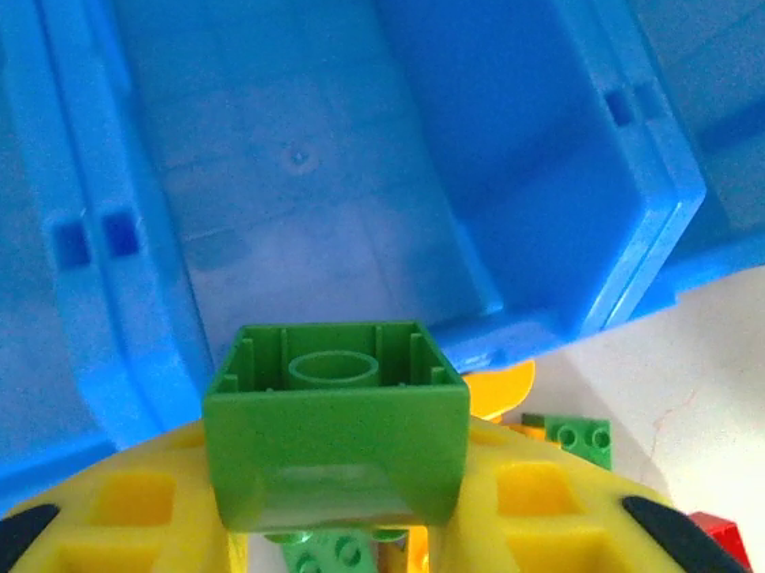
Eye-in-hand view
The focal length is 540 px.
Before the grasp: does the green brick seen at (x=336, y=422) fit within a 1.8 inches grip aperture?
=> Yes.
